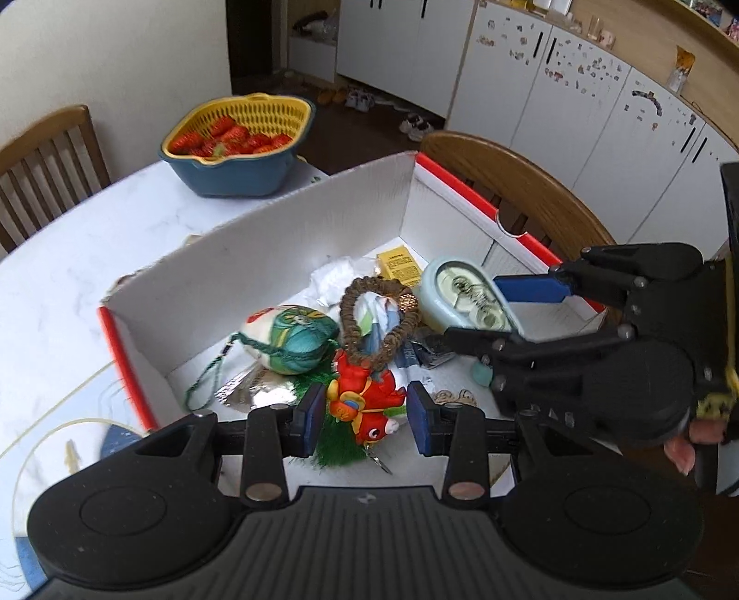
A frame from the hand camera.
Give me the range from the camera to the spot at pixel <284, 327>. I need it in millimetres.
205 millimetres
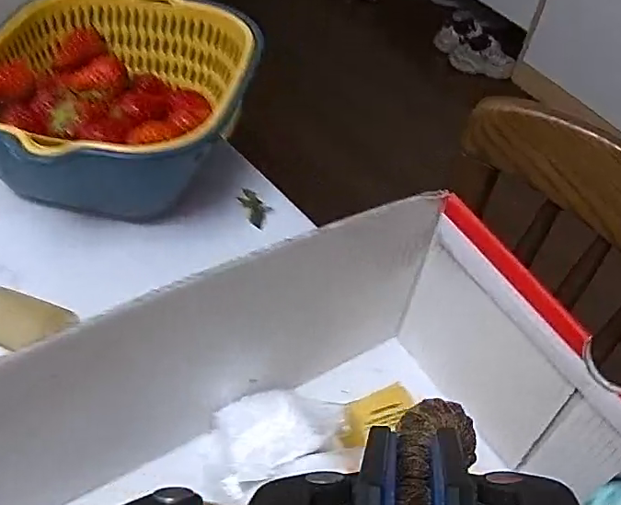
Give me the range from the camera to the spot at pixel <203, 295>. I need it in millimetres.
260 millimetres
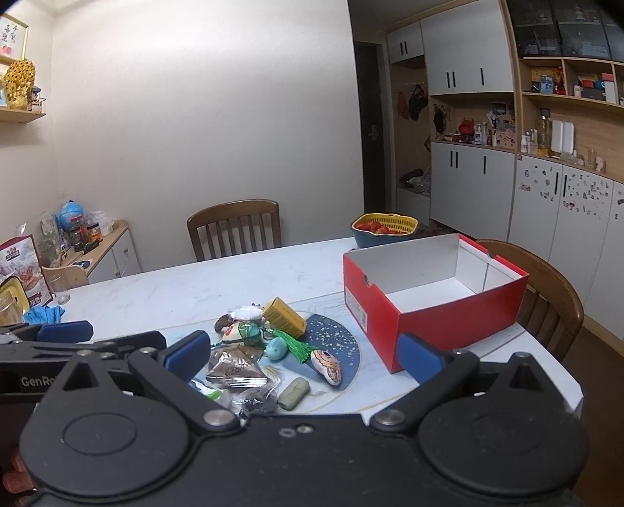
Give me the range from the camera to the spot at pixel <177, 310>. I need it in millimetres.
602 millimetres
